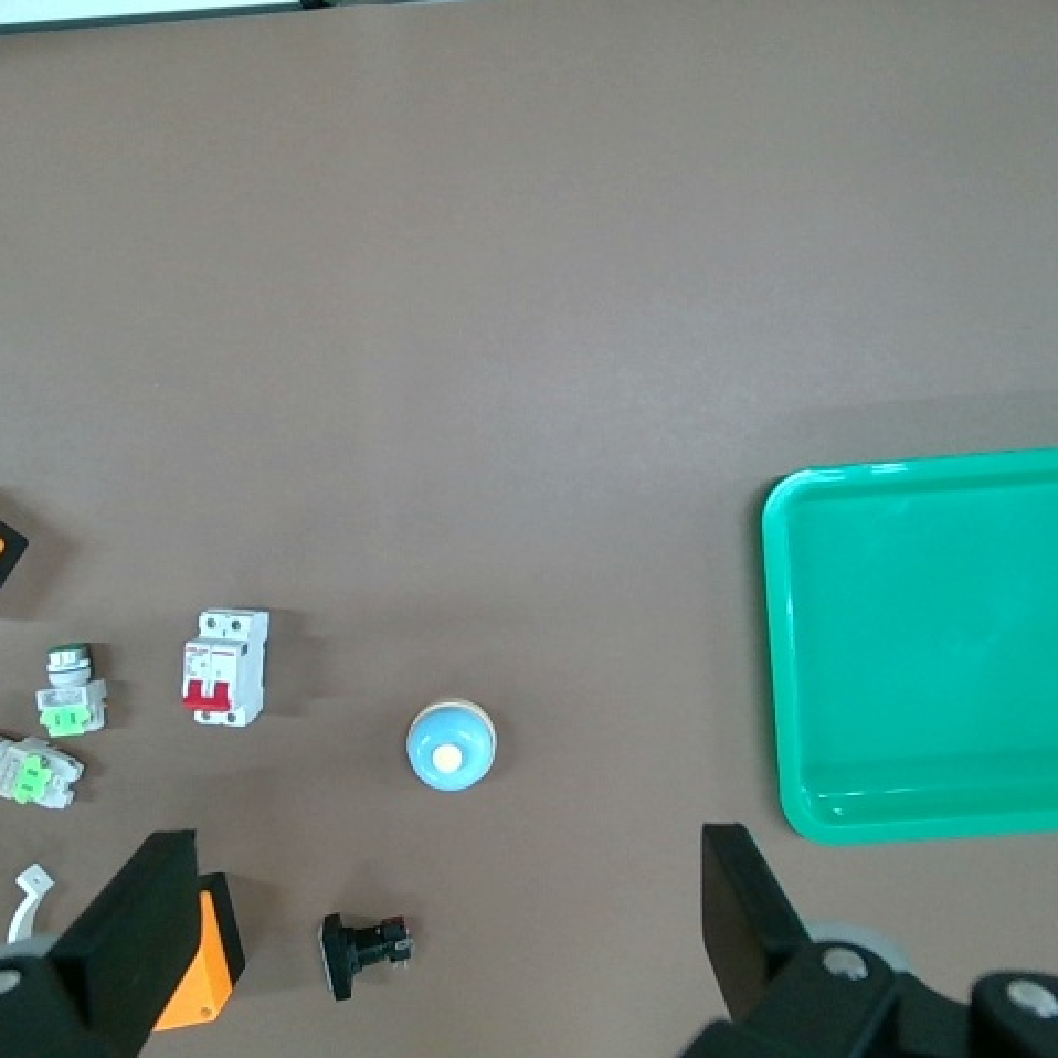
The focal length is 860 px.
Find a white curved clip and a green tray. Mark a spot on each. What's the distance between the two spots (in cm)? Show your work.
White curved clip: pixel (38, 882), depth ≈ 63.4 cm
Green tray: pixel (990, 617), depth ≈ 60.8 cm
Difference across the image ≈ 72.5 cm
Depth difference = 63.4 − 60.8 = 2.6 cm
Total distance = √(difference across the image² + depth difference²) = √(72.5² + 2.6²) = 72.5 cm
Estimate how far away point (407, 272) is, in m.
0.61
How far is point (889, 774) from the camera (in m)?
0.61
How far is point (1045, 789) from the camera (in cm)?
60.6
